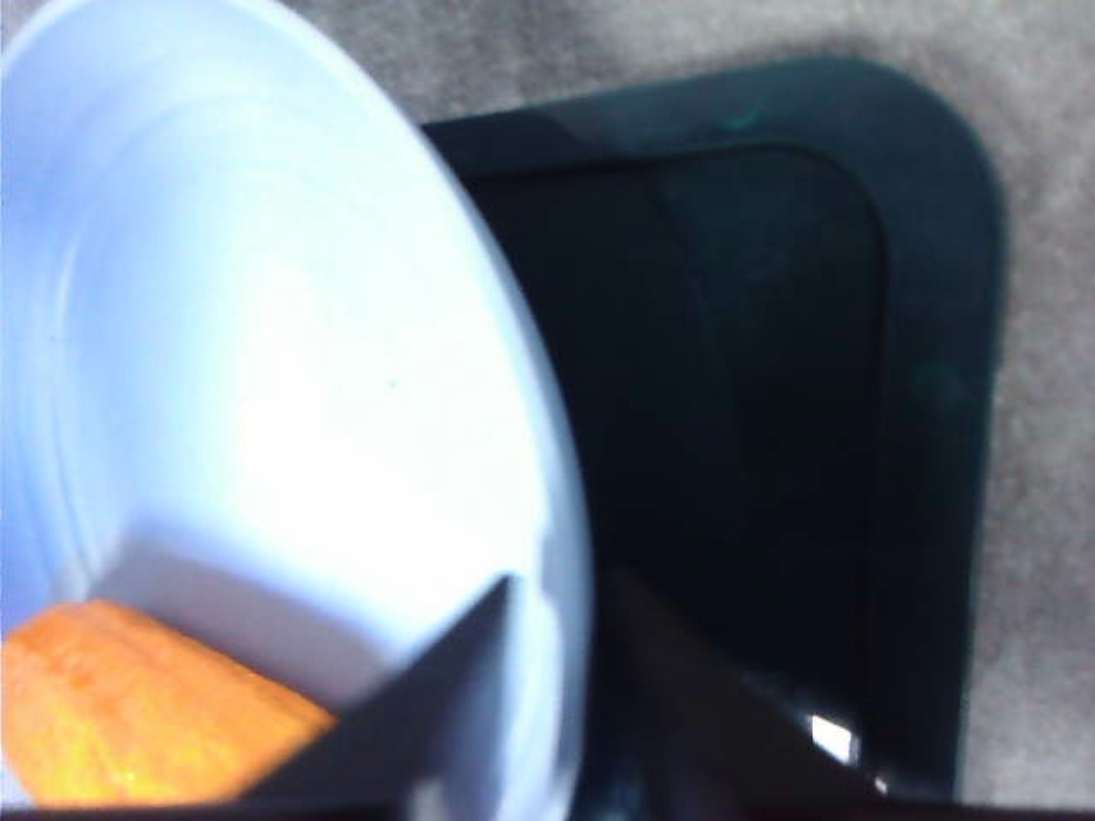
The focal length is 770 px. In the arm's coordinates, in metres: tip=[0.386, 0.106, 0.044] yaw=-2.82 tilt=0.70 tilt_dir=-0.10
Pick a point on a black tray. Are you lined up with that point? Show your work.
Black tray: pixel (755, 255)
Spot straight below the gripper: (567, 593)
Offset right in the picture ≈ 0.027 m
Offset up in the picture ≈ 0.052 m
Picture right, in the arm's axes = (cos(yaw), sin(yaw)) = (cos(-2.82), sin(-2.82)) = (-0.949, -0.316)
Picture up, in the arm's axes = (-sin(yaw), cos(yaw)) = (0.316, -0.949)
Move = offset right · picture right + offset up · picture up = 0.027 · (-0.949, -0.316) + 0.052 · (0.316, -0.949) = (-0.009, -0.058) m
Target = tip + move = (0.386, 0.106) + (-0.009, -0.058) = (0.377, 0.048) m
Length of the move = √((-0.009)² + (-0.058)²) = 0.059 m
Lined up (within 0.02 m)? 0.059 ≥ 0.02, so no
